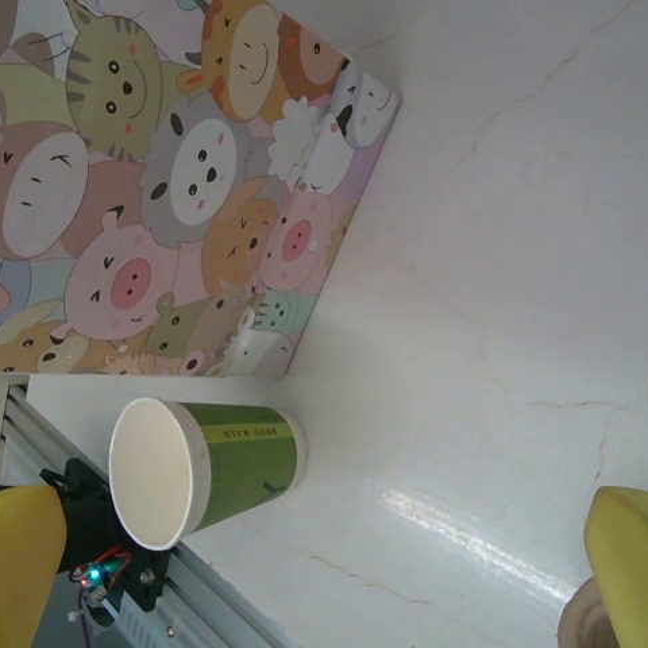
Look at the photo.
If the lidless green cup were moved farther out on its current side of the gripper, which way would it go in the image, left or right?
Left
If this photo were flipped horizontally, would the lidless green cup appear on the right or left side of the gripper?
Right
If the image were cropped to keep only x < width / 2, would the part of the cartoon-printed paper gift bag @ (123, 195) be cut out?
No
